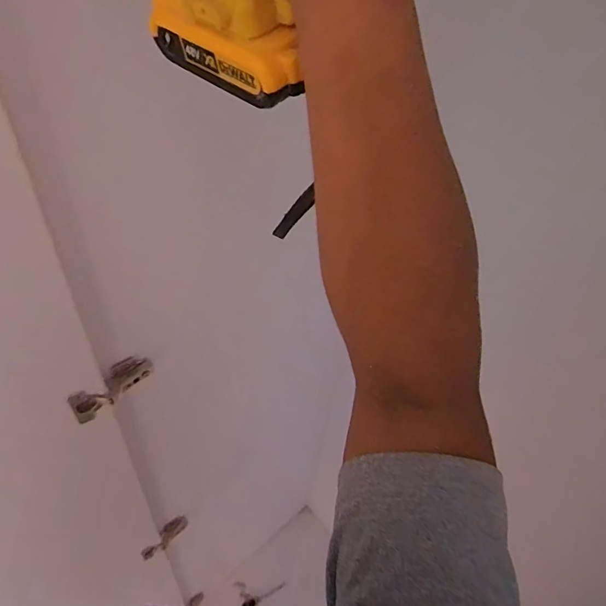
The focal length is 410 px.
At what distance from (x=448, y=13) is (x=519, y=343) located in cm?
37.1

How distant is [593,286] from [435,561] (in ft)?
0.601

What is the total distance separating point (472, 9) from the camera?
1.396ft

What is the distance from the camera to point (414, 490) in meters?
0.207

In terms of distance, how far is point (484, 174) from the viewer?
0.398 m

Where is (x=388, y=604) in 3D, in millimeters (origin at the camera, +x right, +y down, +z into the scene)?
(41, 143, 194)

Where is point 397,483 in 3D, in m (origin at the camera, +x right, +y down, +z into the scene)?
(0.049, 0.093, 0.211)

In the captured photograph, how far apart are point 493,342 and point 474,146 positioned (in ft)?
0.706

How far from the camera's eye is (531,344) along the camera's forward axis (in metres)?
0.276

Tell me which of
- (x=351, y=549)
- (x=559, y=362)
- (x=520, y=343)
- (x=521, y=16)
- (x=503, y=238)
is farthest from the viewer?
(x=521, y=16)

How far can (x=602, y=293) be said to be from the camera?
23.6 cm

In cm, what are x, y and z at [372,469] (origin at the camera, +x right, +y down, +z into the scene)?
(3.8, 9.1, 22.2)

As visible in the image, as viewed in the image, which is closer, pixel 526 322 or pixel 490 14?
pixel 526 322

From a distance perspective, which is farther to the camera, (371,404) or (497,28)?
(497,28)

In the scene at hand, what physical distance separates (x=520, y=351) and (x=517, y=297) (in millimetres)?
47

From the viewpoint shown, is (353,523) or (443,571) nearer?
(443,571)

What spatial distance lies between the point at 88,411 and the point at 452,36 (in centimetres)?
62.1

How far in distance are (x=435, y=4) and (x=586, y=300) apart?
380 mm

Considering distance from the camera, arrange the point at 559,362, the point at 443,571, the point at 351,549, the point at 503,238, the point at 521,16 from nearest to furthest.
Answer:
the point at 443,571 → the point at 351,549 → the point at 559,362 → the point at 503,238 → the point at 521,16

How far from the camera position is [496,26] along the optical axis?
413mm

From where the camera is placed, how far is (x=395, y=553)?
0.200 meters

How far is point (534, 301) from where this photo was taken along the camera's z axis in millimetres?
293

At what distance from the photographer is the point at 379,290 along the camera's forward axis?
0.235m
